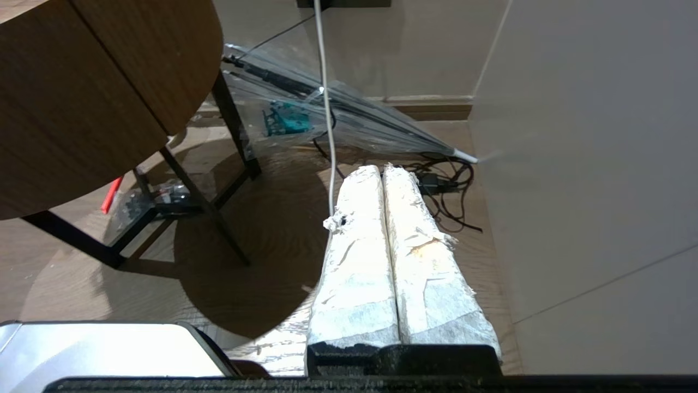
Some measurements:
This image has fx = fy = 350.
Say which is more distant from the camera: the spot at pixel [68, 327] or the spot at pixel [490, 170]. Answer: The spot at pixel [490, 170]
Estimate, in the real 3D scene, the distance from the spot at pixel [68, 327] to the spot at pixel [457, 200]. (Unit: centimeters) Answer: 71.7 cm
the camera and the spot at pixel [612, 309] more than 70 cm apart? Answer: No
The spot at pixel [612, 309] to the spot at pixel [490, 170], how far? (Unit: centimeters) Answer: 40.6 cm
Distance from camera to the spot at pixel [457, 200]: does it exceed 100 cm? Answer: No
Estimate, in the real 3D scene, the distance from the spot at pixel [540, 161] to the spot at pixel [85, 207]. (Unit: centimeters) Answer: 94.9 cm
